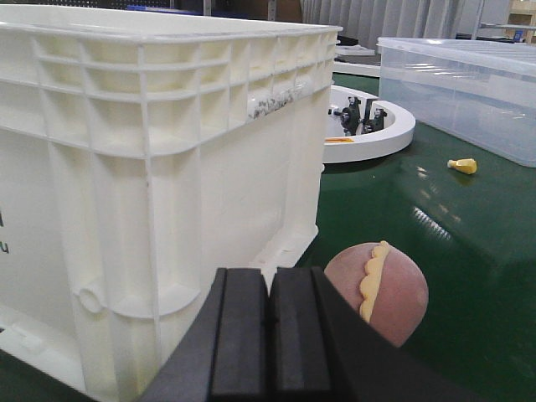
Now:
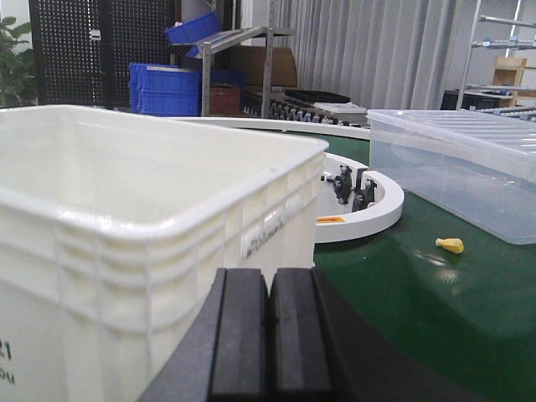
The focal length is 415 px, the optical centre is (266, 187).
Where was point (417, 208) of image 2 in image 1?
[428, 135]
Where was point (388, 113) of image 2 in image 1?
[401, 40]
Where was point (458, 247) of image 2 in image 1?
[471, 167]
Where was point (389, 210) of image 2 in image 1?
[399, 133]
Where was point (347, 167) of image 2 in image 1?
[355, 99]
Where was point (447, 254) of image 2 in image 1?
[459, 174]
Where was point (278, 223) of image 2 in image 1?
[288, 95]
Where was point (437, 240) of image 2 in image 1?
[449, 162]
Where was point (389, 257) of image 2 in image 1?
[398, 176]
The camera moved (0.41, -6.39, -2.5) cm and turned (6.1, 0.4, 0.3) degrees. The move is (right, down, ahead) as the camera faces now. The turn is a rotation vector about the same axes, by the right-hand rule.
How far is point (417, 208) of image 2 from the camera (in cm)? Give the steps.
In image 1: (428, 135)
Lens distortion: small
Corrected for the turn = (428, 135) rotated by (-6.1, -0.4, -0.3) degrees = (423, 179)
Shift in y = 179 - 208 = -29 px
Pixels from centre = 179 - 187 = -8 px
Depth = (focal length * move down - pixels from centre * move ahead) / shift = (415 * (-6.39) - (-8) * (-2.5)) / (-29) = (-2651.85 - 20) / (-29) = -2671.85 / (-29) = 92.1 cm
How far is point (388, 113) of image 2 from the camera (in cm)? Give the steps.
In image 1: (401, 40)
Lens distortion: small
Corrected for the turn = (401, 40) rotated by (-6.1, -0.4, -0.3) degrees = (393, 88)
Shift in y = 88 - 113 = -25 px
Pixels from centre = 88 - 187 = -99 px
Depth = (focal length * move down - pixels from centre * move ahead) / shift = (415 * (-6.39) - (-99) * (-2.5)) / (-25) = (-2651.85 - 247.5) / (-25) = -2899.35 / (-25) = 116.0 cm
